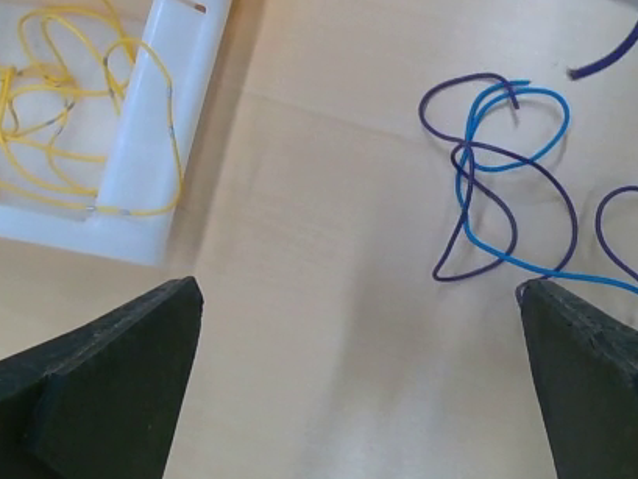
What depth does the camera see the spot at (x=532, y=325) at (millimetres)?
139mm
Determine whether the spot at (x=167, y=373) is positioned at a distance of less than 65mm from the camera.
no
Is the spot at (x=297, y=52) more than 400mm from where the picture was taken?
no
From the camera, how far is the spot at (x=120, y=231) (millimetres)?
236mm
Is the spot at (x=272, y=462) less than 200mm from the camera?
no
In this picture, how far from the camera is the spot at (x=382, y=7) (millimetres)?
260mm
How much distance separates the camera from the spot at (x=602, y=159) (millimetres)?
223mm
How far are the spot at (x=532, y=325) and the spot at (x=272, y=462) from each other (millimetres)?
147mm
